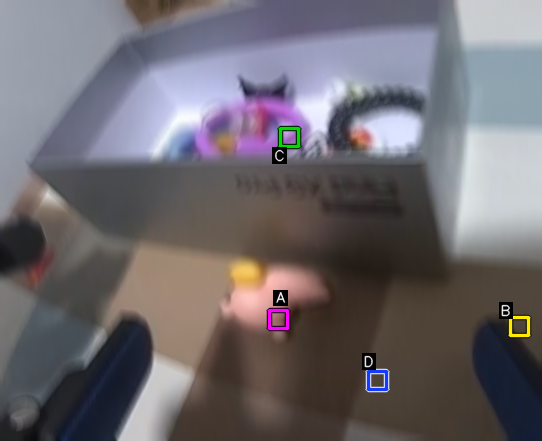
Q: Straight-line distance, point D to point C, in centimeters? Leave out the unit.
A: 10.8
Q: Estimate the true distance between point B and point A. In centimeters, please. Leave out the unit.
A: 7.9
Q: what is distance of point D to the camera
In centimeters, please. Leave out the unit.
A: 12.9
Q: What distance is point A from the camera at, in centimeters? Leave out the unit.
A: 14.3
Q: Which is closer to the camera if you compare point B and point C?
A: point B
